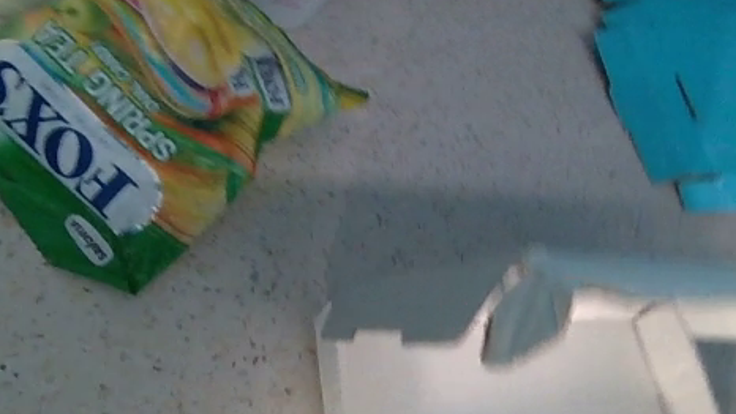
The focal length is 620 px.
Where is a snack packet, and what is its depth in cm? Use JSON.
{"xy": [119, 111], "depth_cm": 25.5}
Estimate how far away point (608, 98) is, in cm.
45.0
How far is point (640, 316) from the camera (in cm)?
36.3
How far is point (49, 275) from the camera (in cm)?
24.6
